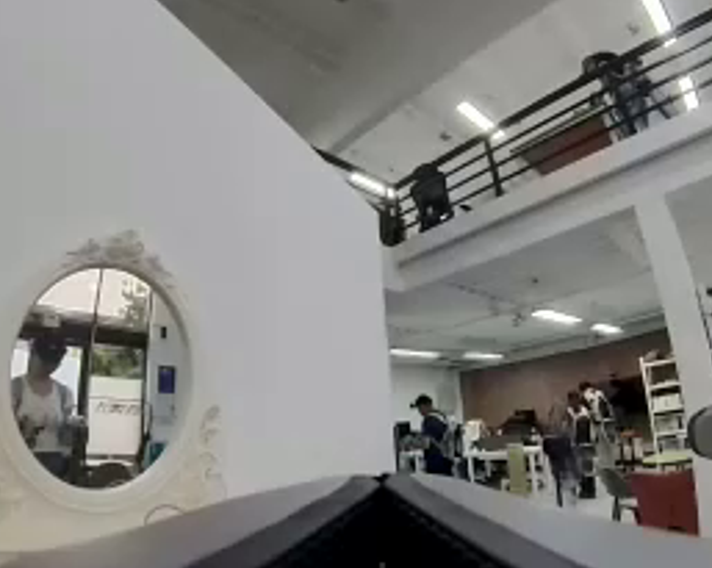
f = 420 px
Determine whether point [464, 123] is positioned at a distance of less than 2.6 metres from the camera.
No.
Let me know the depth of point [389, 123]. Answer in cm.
560.8
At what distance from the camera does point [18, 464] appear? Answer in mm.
781
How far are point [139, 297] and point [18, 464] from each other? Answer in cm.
53.7
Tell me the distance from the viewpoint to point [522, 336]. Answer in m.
6.183
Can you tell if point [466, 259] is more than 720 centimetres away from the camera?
No.
